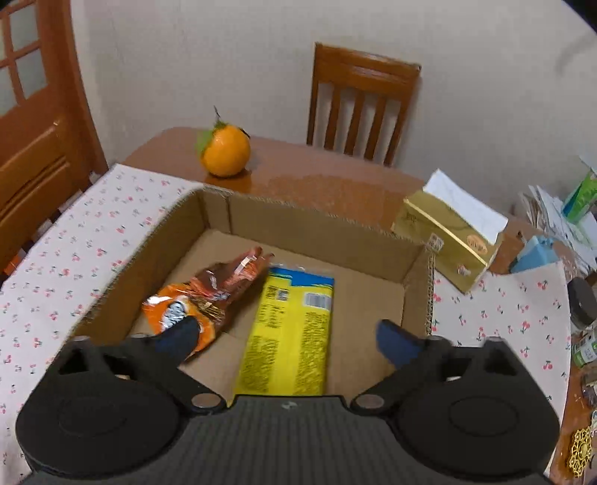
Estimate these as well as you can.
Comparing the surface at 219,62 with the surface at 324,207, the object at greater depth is the surface at 219,62.
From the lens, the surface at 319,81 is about 86.5 cm away.
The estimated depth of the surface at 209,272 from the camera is 25.2 cm.
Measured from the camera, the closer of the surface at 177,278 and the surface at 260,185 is the surface at 177,278.
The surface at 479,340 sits 25.3 cm from the camera.
